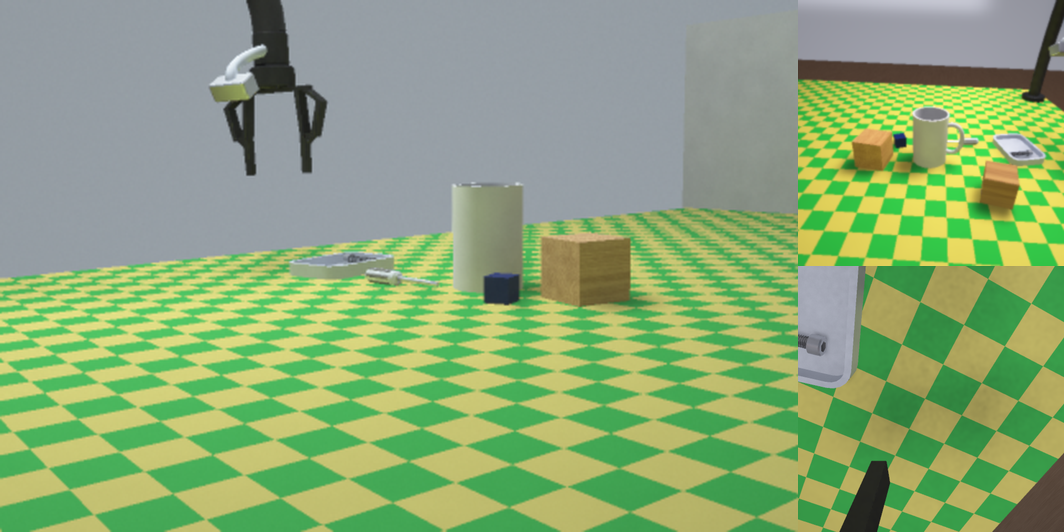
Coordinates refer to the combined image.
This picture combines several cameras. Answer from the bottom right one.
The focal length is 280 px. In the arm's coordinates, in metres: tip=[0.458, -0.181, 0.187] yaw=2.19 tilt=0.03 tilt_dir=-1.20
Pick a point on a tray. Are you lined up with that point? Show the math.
Tray: at (801, 313)
Where the gripper would land: (971, 370)
Offset right in the picture ≈ -0.130 m
Offset up in the picture ≈ 0.047 m
Picture right, in the arm's axes = (cos(yaw), sin(yaw)) = (cos(2.19), sin(2.19)) = (-0.580, 0.814)
Picture up, in the arm's axes = (-sin(yaw), cos(yaw)) = (-0.814, -0.580)
Move = offset right · picture right + offset up · picture up = -0.130 · (-0.580, 0.814) + 0.047 · (-0.814, -0.580) = (0.037, -0.133) m
Target = tip + move = (0.458, -0.181) + (0.037, -0.133) = (0.495, -0.314) m
Length of the move = √(0.037² + (-0.133)²) = 0.138 m
Lined up (within 0.02 m)? 0.138 ≥ 0.02, so no
